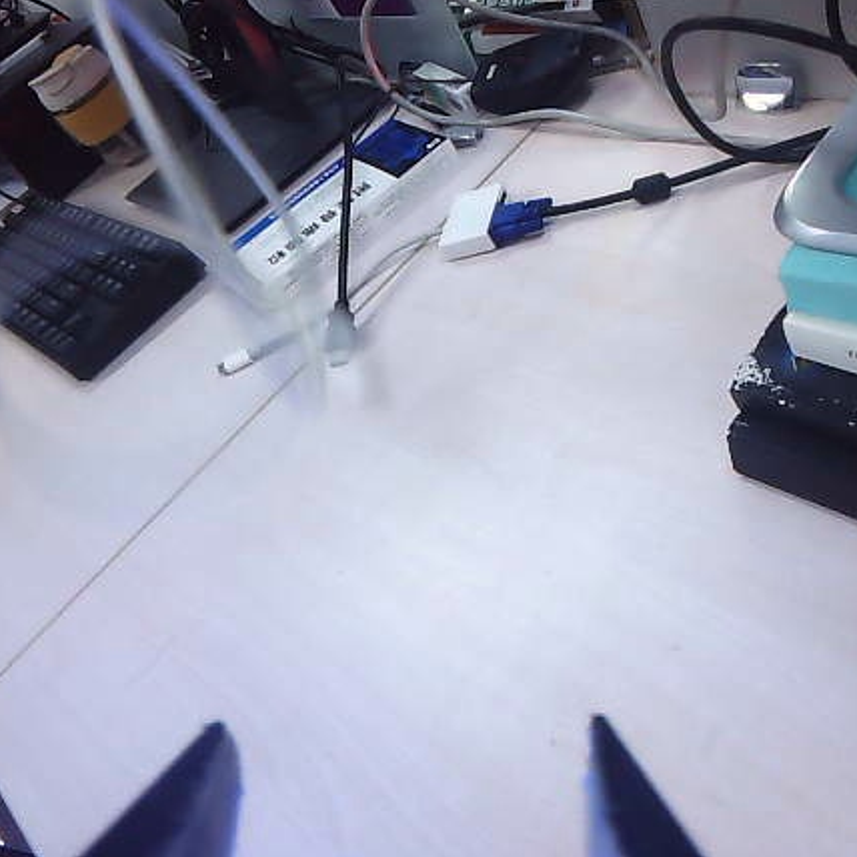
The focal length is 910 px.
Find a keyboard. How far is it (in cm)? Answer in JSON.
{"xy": [77, 279], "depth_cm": 78.7}
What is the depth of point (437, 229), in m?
0.66
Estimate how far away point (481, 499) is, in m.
0.47
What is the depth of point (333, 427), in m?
0.56
